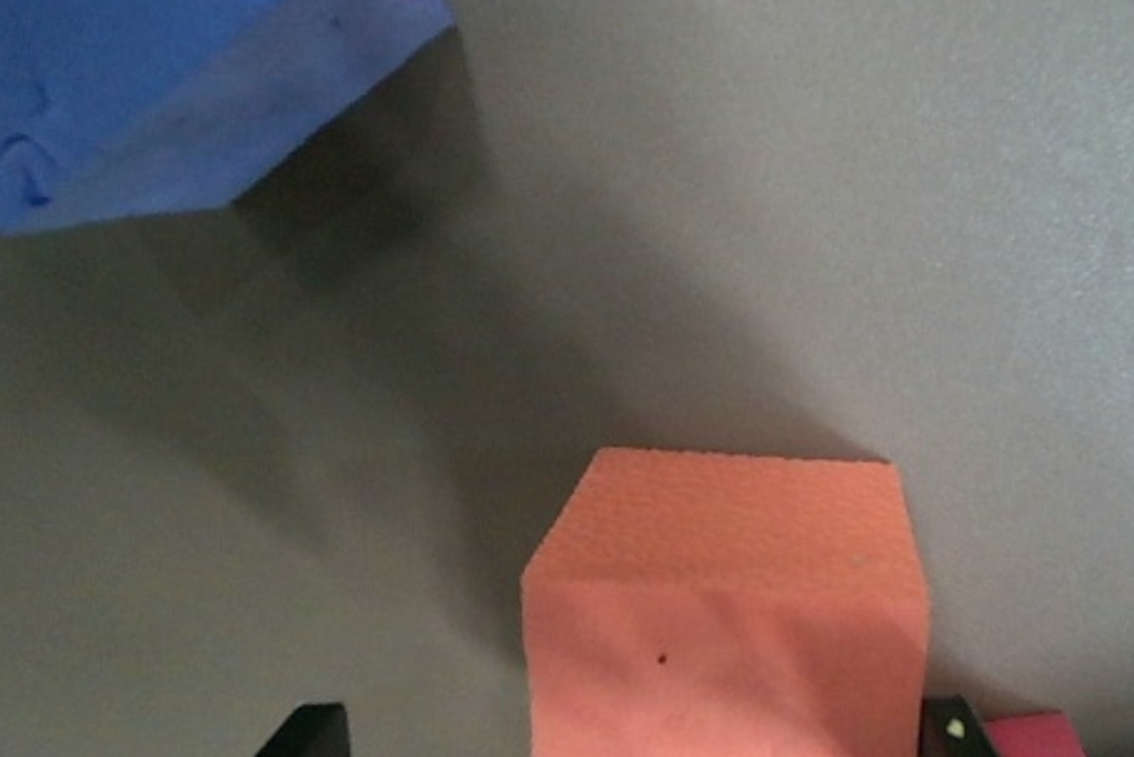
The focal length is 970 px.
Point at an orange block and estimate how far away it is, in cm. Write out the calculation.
Pixel: (725, 608)
Edges: (530, 689), (919, 710)
Apparent size = sqrt((919 - 530)^2 + (710 - 689)^2) = 390 px
Actual size ≈ 5.6 cm
Depth = focal length * actual size / apparent size = 970 * 5.6 / 390 = 13.9 cm
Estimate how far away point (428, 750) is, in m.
0.216
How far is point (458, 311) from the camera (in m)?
0.191
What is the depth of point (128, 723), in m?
0.222
